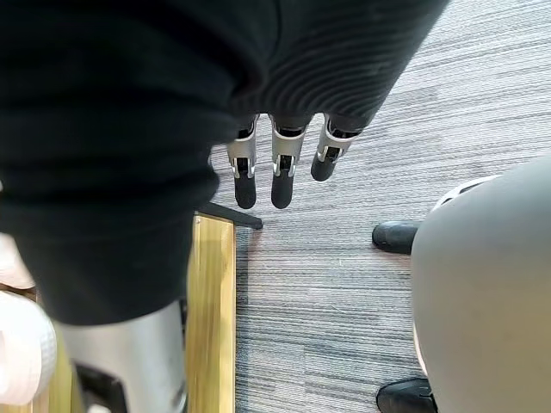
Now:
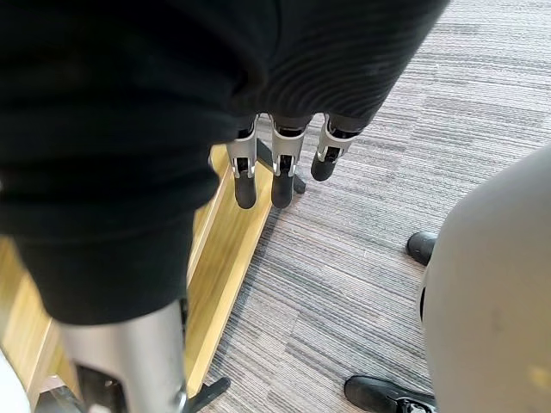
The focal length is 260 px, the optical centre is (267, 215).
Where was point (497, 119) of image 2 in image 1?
[398, 105]
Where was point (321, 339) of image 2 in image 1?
[335, 364]
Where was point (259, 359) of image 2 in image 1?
[284, 412]
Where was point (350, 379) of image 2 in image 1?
[379, 393]
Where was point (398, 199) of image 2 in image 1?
[347, 202]
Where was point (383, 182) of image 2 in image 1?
[328, 192]
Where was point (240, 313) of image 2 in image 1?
[247, 372]
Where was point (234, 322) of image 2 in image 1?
[244, 383]
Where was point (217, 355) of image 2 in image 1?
out of view
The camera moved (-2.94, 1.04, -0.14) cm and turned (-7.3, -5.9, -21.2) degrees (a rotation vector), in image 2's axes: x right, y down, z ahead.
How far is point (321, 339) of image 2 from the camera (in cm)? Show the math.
Match in image 1: (335, 364)
Lens distortion: small
Without the rotation = (335, 364) rotated by (7.3, 5.9, 21.2) degrees = (308, 344)
Shift in x = 308 - 321 = -13 px
Pixels from centre = 308 - 267 = 41 px
Depth = (focal length · move right - pixels from centre · move ahead) / shift = (260 · (-2.94) - 41 · (-0.14)) / (-13) = (-764.4 - (-5.74)) / (-13) = -758.66 / (-13) = 58.4 cm
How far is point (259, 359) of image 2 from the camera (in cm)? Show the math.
Match in image 1: (284, 412)
Lens distortion: small
Without the rotation = (284, 412) rotated by (7.3, 5.9, 21.2) degrees = (247, 363)
Shift in x = 247 - 259 = -12 px
Pixels from centre = 247 - 267 = -20 px
Depth = (focal length · move right - pixels from centre · move ahead) / shift = (260 · (-2.94) - (-20) · (-0.14)) / (-12) = (-764.4 - 2.8) / (-12) = -767.2 / (-12) = 63.9 cm
